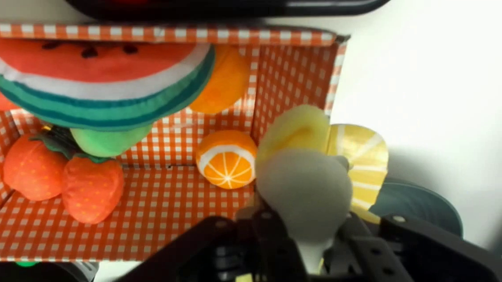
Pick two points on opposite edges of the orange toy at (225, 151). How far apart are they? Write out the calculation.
Physical size ≈ 5.2 cm
Opposite edges: (225, 130), (225, 189)
Size in pixels = 189 − 130 = 59 px
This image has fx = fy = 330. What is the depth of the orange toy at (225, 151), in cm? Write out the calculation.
Depth = focal length × physical size / size in pixels = 330 × 5.2 / 59 = 29.1 cm
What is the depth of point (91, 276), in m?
0.306
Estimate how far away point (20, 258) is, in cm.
25.8
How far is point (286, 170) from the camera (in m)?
0.139
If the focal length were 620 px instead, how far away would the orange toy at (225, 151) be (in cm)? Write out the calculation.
Depth = focal length × physical size / size in pixels = 620 × 5.2 / 59 = 54.6 cm
